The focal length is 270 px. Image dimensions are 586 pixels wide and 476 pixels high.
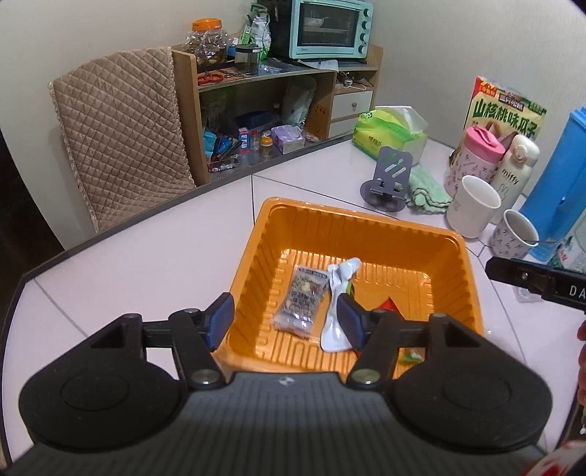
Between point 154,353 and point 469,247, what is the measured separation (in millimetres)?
508

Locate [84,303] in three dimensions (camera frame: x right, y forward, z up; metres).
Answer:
(-0.281, 0.293, -0.099)

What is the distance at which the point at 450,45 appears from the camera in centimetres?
77.9

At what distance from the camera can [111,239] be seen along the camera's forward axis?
14.68 inches

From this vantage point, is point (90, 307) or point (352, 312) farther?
point (90, 307)

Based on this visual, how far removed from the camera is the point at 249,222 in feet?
1.365

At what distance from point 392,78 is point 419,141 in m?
0.821

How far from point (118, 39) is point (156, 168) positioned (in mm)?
572

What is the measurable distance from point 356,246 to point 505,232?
27.8 centimetres

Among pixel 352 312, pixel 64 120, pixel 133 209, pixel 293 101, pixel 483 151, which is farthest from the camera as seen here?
pixel 293 101

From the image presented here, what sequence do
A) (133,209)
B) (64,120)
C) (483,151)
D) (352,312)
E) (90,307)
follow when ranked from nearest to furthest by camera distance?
1. (352,312)
2. (90,307)
3. (483,151)
4. (64,120)
5. (133,209)

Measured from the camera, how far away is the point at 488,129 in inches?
18.09

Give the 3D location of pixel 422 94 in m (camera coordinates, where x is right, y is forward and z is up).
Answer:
(0.615, 1.020, 0.626)

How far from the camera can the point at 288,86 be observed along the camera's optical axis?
3.908 feet

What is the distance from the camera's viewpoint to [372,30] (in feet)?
3.274

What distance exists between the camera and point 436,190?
468 millimetres

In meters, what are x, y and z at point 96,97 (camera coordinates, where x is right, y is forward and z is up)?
(-0.615, 0.645, 0.436)

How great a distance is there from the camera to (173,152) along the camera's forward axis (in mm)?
934

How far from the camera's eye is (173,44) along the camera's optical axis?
0.849 meters

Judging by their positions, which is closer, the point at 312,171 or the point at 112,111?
the point at 312,171

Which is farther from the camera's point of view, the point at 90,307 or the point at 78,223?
the point at 78,223

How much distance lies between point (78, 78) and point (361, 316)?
38.50 inches

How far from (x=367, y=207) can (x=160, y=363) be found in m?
0.393
